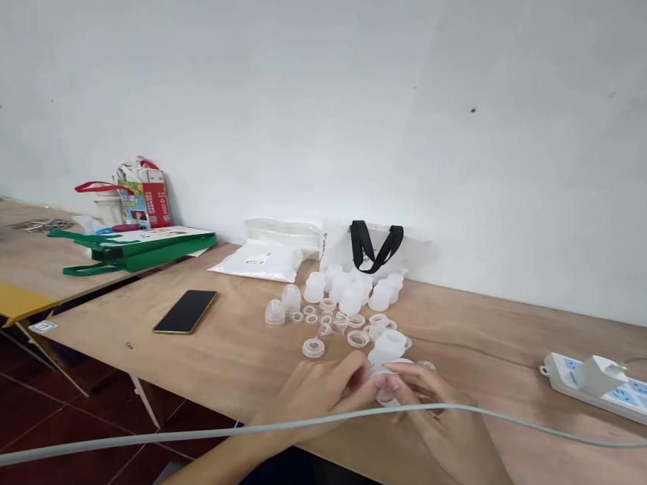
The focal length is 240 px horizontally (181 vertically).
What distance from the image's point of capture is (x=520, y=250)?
0.670 metres

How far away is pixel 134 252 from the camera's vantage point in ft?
2.095

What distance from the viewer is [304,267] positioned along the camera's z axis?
79.3cm

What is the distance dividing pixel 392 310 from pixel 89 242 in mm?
860

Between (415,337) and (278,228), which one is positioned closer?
(415,337)

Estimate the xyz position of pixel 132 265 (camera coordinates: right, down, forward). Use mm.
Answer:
(-545, 88, 643)

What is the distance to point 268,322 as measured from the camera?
50.4 centimetres

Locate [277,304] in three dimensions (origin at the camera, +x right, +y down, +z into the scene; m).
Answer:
(-0.099, 0.175, 0.494)

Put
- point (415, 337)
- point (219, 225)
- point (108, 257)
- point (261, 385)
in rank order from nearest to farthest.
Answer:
point (261, 385) → point (415, 337) → point (108, 257) → point (219, 225)

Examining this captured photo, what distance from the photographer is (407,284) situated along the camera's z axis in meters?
0.796

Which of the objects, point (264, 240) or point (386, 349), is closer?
point (386, 349)

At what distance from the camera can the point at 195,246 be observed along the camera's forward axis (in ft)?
2.745

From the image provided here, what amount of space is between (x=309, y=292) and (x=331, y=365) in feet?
1.114

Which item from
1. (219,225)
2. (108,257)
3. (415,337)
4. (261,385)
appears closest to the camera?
(261,385)

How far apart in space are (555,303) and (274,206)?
0.926m

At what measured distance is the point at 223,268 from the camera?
70.9 cm

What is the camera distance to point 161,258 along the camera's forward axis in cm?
71.5

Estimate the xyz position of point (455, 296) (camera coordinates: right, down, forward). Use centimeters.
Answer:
(40.3, 22.0, 73.8)

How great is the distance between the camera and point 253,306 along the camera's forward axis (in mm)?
563

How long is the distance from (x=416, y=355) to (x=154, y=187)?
1.041 m

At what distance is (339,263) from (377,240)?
0.126 metres

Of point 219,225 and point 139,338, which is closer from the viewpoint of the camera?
point 139,338

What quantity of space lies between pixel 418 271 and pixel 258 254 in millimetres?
532
